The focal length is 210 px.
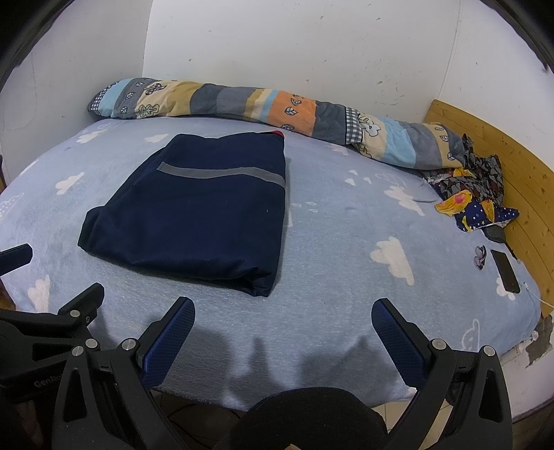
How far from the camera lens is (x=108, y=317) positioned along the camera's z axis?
0.168 meters

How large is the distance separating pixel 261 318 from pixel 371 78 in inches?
54.49

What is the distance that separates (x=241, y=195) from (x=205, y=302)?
14.7cm

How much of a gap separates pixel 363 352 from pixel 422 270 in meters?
0.197

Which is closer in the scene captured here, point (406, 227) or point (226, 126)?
point (406, 227)

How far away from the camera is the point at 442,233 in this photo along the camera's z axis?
420mm

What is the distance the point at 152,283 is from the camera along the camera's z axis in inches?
8.33

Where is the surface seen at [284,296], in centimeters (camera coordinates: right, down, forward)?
(0.4, 6.9, 23.9)

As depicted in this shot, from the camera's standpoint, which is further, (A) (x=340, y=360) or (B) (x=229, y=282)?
(B) (x=229, y=282)

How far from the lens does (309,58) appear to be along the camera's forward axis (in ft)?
2.897

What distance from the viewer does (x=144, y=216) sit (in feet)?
0.747

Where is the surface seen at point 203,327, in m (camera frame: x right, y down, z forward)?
(-0.081, 0.096, 0.197)

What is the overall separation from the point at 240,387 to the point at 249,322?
7.2 centimetres

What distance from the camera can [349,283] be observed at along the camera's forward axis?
26.4 centimetres

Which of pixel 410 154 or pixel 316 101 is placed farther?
pixel 316 101

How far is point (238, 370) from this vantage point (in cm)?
17.8

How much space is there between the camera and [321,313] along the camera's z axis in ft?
0.760
